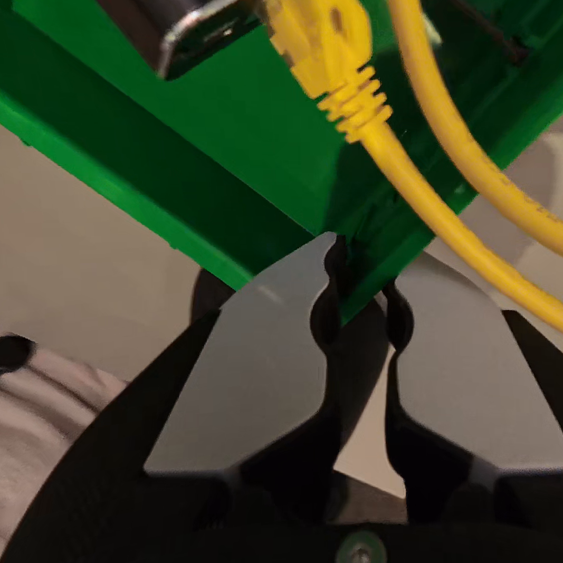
is the surface at <69, 327> more distant from the lens than the surface at <290, 86>
Return a boolean.
True
The surface at <98, 333> or the surface at <178, 385>: which one is farther away from the camera?
The surface at <98, 333>
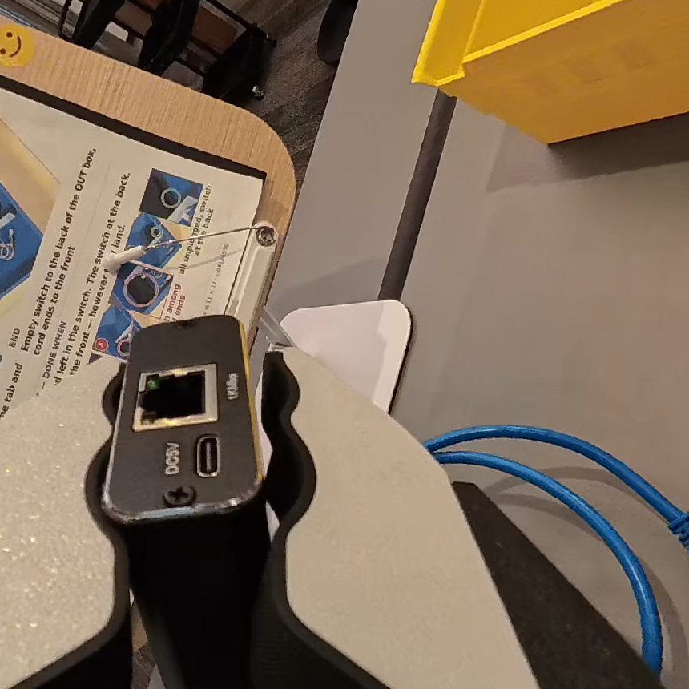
The surface at <174, 529> or the surface at <627, 16>: which one is farther away from the camera?
The surface at <627, 16>
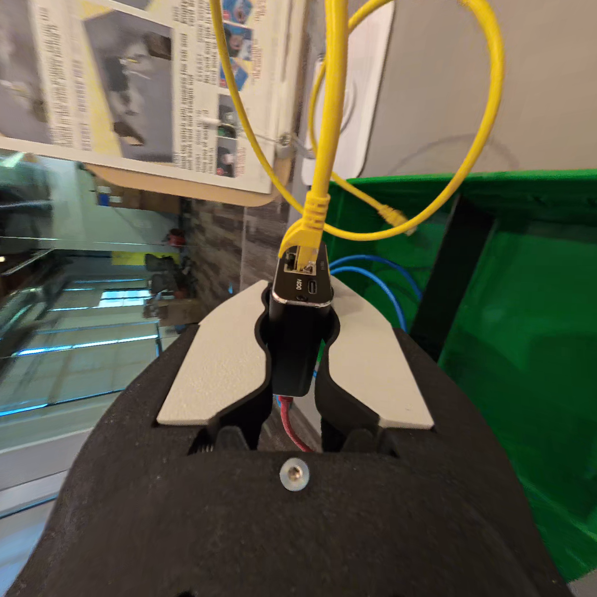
The surface at <488, 167> or the surface at <208, 431>: which one is farther away from the camera?
The surface at <488, 167>
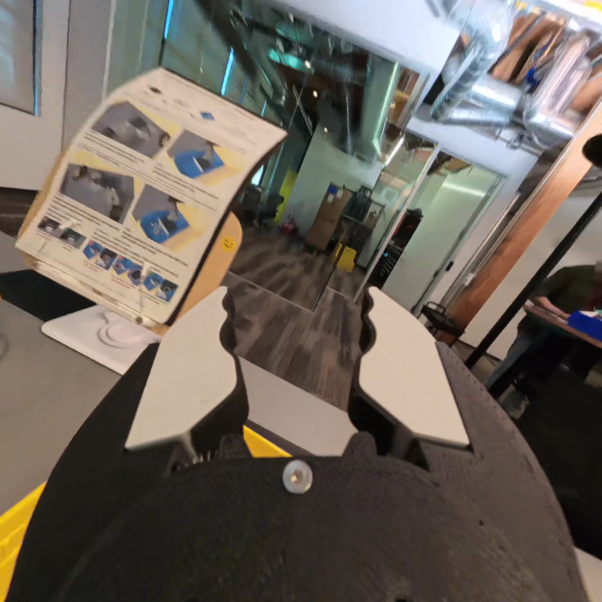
The surface at <71, 92> or the surface at <148, 195>: which one is farther away from the camera?
The surface at <71, 92>
